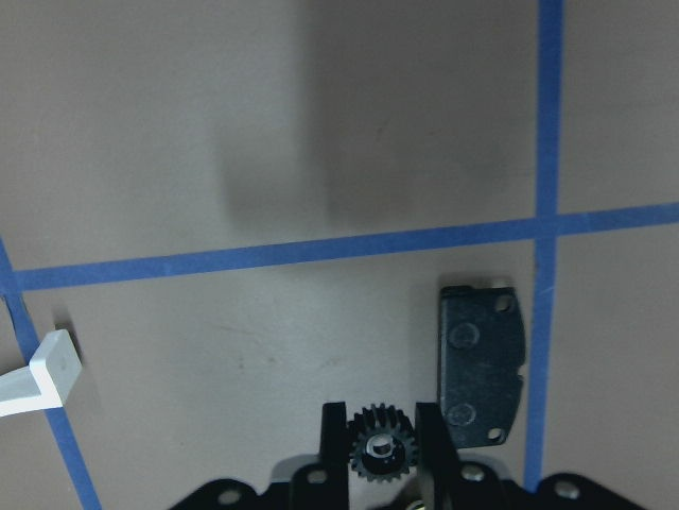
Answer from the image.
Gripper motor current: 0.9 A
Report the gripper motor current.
0.9 A
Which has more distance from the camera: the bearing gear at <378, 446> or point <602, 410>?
In terms of distance to the camera, between point <602, 410> and the bearing gear at <378, 446> the larger belongs to point <602, 410>.
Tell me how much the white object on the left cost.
I can't tell what the white object cost from a photo.
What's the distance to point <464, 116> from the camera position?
In this image, the depth of point <464, 116> is roughly 20.4 centimeters.
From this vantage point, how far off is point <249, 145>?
In this image, the depth of point <249, 145> is roughly 20.3 centimeters.
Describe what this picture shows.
A black gripper holds a small gear above a grey surface marked with blue tape lines, with a flat dark part on the right and a white angular piece on the left.
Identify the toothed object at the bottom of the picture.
It is a small metal gear held between the black gripper fingers.
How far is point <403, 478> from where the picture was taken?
The range from the camera to point <403, 478> is 11.3 centimeters.
